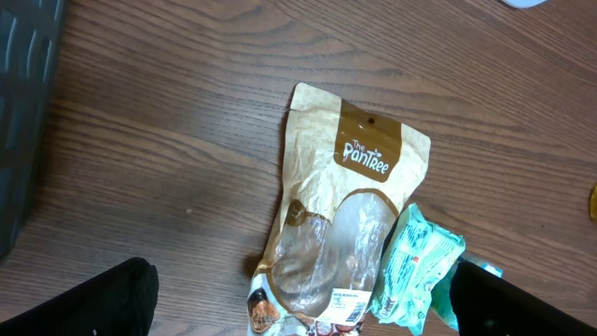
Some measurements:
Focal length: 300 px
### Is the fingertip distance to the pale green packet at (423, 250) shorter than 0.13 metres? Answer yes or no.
No.

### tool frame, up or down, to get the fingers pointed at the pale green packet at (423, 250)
Down.

